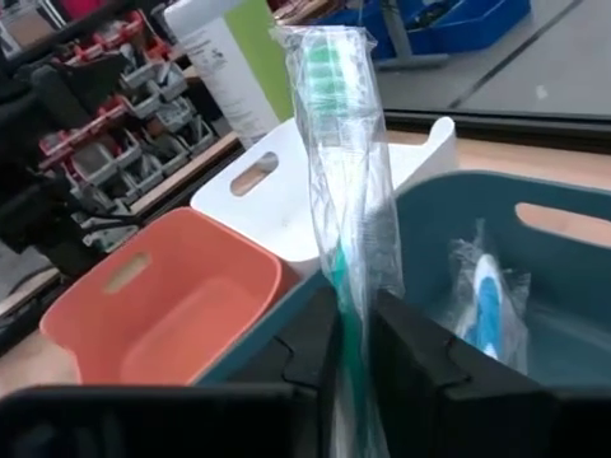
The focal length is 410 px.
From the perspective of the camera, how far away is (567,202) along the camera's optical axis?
0.565 ft

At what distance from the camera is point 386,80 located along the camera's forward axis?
117.05 inches

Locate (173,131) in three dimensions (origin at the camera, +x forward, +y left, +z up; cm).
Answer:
(208.3, 66.6, 49.1)

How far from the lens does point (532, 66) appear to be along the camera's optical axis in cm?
211.8

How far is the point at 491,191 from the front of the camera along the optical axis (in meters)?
0.201

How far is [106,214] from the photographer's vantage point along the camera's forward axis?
54.7cm

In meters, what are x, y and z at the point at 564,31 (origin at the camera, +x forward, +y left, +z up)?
(2.249, -1.431, 1.094)

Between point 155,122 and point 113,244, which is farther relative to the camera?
point 155,122

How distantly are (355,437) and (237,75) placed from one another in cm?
42.1

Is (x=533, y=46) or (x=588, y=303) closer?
(x=588, y=303)

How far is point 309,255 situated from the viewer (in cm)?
21.8

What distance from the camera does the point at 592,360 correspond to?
0.185m

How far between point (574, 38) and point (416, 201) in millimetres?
2549

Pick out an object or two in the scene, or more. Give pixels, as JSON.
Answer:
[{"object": "wrapped toothbrush", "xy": [343, 166]}]

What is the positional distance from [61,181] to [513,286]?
49.6 cm

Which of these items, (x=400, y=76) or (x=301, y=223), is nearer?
(x=301, y=223)

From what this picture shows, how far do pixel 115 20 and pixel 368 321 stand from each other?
2256 millimetres

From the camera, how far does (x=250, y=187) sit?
0.390 m
